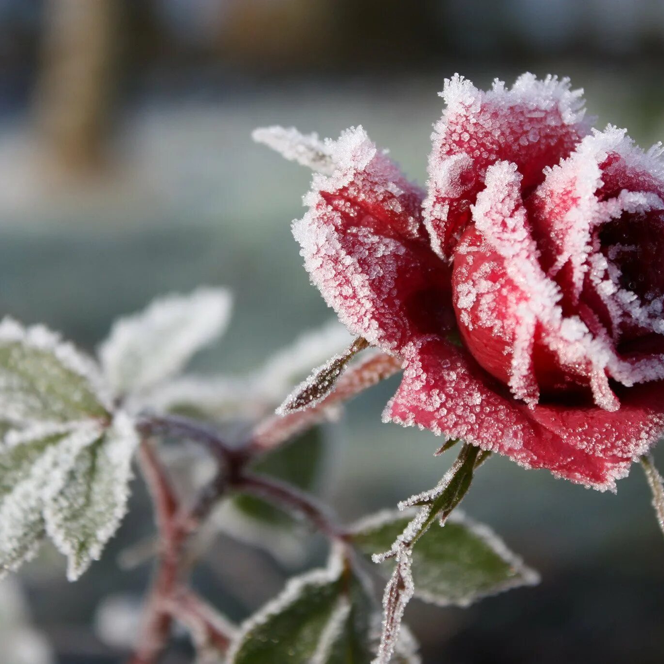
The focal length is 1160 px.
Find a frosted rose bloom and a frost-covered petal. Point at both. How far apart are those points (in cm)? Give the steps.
Frosted rose bloom: at (522, 277), depth ≈ 14.0 cm
Frost-covered petal: at (539, 426), depth ≈ 14.7 cm
Gap in the image plane ≈ 1.9 cm
Depth gap = 14.7 - 14.0 = 0.7 cm
Total distance = √(gap in the image plane² + depth gap²) = √(1.9² + 0.7²) = 2.0 cm
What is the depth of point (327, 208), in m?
0.15
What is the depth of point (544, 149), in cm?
15.3
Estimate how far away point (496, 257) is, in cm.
14.5
